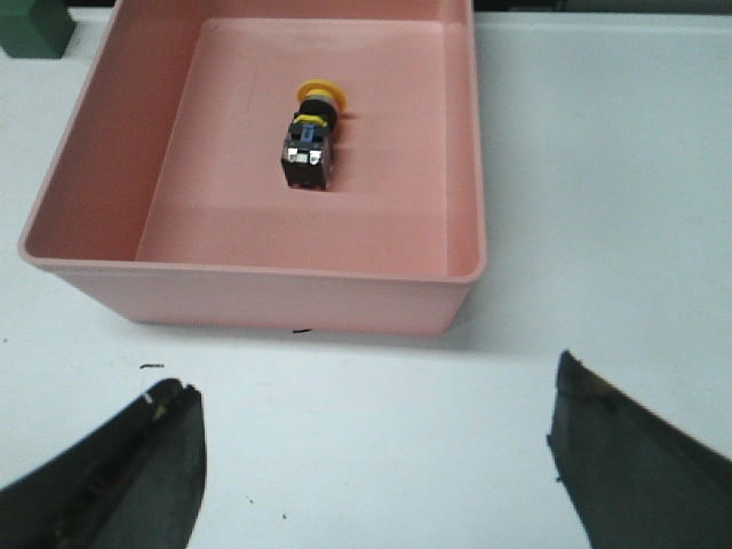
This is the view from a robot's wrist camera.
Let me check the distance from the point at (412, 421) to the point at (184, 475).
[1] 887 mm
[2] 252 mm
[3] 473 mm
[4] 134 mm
[2] 252 mm
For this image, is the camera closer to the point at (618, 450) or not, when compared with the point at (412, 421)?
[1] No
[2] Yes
[2] Yes
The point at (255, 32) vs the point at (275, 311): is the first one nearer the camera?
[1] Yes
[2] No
[2] No
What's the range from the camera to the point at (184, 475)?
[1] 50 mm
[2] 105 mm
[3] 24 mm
[2] 105 mm
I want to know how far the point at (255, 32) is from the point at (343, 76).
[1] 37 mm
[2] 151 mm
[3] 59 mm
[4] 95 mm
[4] 95 mm
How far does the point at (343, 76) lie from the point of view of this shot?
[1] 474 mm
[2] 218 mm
[1] 474 mm
